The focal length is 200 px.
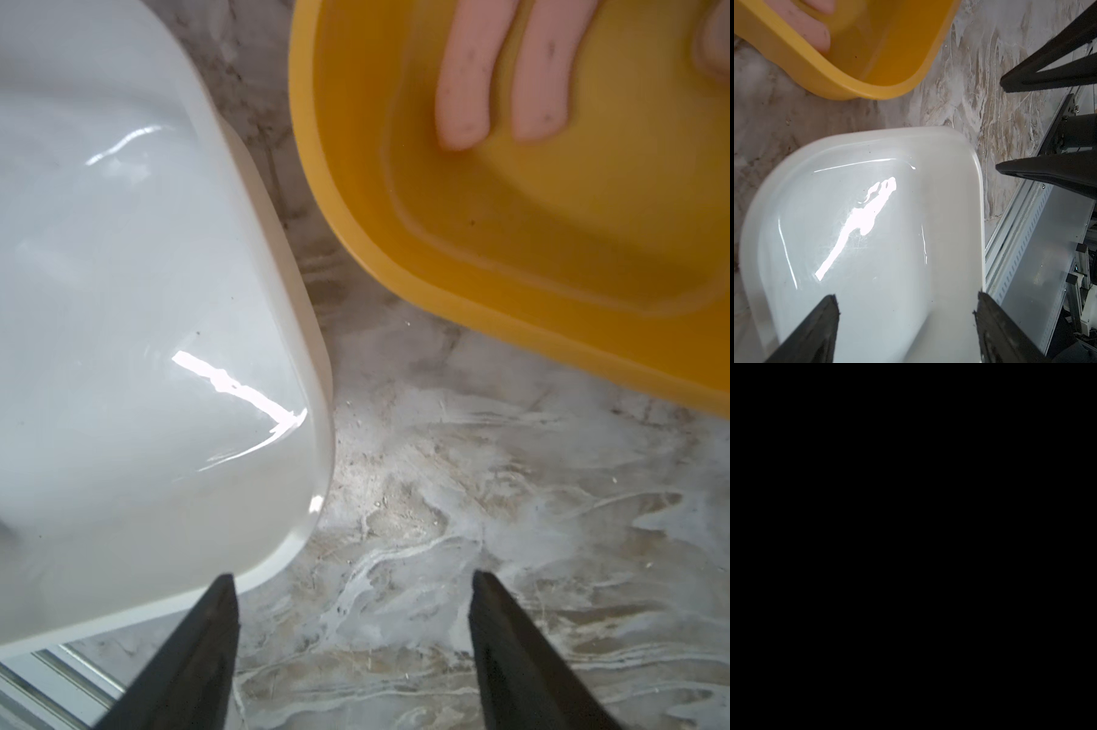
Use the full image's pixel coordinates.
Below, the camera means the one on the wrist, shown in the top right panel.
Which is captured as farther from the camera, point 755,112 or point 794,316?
point 794,316

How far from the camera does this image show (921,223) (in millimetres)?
214

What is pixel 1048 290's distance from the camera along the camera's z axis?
0.562 m

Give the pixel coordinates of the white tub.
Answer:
[752,220]

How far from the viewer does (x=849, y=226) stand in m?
0.164

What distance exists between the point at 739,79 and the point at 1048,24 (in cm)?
48.9

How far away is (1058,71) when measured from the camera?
14.0cm

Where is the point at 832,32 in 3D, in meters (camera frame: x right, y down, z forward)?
(-0.060, -0.099, 0.146)

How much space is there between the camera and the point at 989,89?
11.34 inches

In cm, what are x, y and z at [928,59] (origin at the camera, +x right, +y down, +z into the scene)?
(0.8, -6.8, 12.5)

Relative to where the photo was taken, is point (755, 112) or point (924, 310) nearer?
point (755, 112)

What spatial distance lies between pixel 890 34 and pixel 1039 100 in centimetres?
34.1

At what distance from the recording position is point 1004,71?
0.308 meters

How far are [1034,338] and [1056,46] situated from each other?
25.60 inches

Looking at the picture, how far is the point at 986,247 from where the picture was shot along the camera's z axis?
32.3cm

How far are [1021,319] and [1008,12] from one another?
1.774 ft

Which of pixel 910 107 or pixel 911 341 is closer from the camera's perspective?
pixel 910 107

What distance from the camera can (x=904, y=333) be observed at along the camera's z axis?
0.714ft
